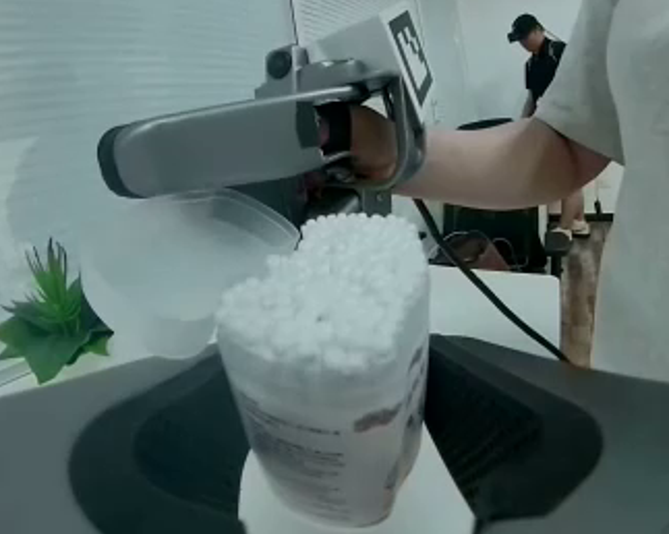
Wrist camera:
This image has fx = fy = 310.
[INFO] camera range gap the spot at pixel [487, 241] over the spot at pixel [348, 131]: 0.841 m
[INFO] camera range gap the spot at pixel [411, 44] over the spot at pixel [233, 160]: 0.042 m
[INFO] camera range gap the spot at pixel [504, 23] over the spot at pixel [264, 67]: 1.268 m
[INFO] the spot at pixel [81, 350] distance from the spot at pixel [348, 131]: 0.308 m
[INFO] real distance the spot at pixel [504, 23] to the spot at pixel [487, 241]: 2.358 m
